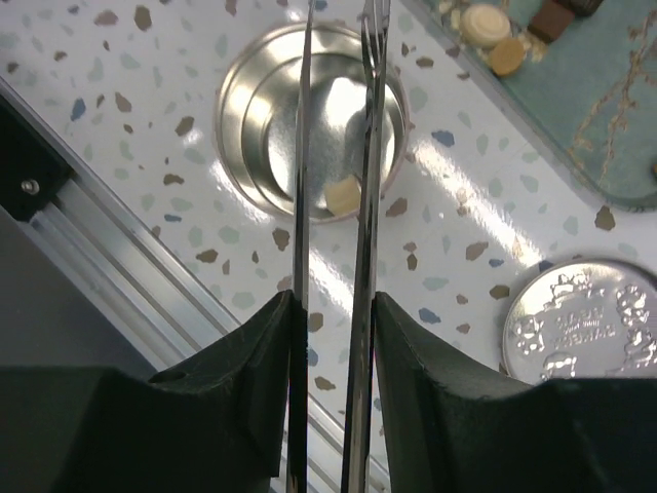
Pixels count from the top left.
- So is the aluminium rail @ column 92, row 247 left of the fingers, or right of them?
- Relative to my fingers, the aluminium rail @ column 92, row 247 is on my left.
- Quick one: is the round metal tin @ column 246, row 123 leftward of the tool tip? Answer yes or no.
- Yes.
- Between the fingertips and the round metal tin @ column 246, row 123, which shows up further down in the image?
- The fingertips are further down in the image.
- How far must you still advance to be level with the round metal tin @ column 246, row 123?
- Projected onto the approach axis, the distance from the fingertips to the round metal tin @ column 246, row 123 comes to 20.6 cm.
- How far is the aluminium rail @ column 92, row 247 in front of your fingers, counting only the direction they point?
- Looking down the gripper's axis, the fingertips are behind the aluminium rail @ column 92, row 247 by 15.7 cm.
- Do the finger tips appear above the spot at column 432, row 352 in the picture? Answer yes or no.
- Yes.
